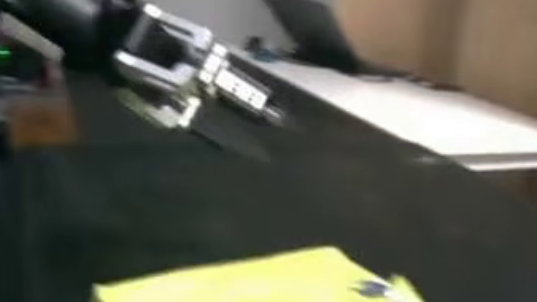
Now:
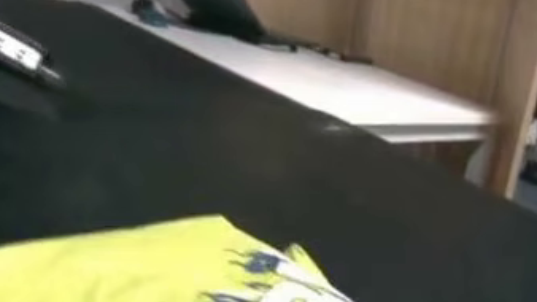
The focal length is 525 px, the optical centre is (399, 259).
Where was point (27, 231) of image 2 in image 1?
[183, 256]
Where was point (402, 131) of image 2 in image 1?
[491, 159]
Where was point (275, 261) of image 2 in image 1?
[383, 288]
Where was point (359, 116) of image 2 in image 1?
[449, 146]
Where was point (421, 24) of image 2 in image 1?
[512, 52]
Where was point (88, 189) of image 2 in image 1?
[224, 220]
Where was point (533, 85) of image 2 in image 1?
out of view
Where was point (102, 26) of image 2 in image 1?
hidden
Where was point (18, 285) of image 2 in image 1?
out of view
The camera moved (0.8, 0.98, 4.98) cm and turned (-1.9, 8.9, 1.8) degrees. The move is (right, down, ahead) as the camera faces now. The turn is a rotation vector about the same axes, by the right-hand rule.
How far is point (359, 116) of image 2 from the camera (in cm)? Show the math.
In image 1: (449, 146)
Lens distortion: small
Without the rotation = (449, 146) rotated by (1.9, -8.9, -1.8) degrees = (363, 128)
Disparity in y = 128 − 116 = 12 px
Pixels from centre = 128 − 259 = -131 px
Depth = (focal length × move down − pixels from centre × move ahead) / disparity = (525 × 0.98 − (-131) × 4.98) / 12 = (514.5 − (-652.38)) / 12 = 1166.88 / 12 = 97.2 cm
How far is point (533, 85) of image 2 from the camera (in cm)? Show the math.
In image 1: out of view, so can't triangulate
Depth ≈ 111.4 cm
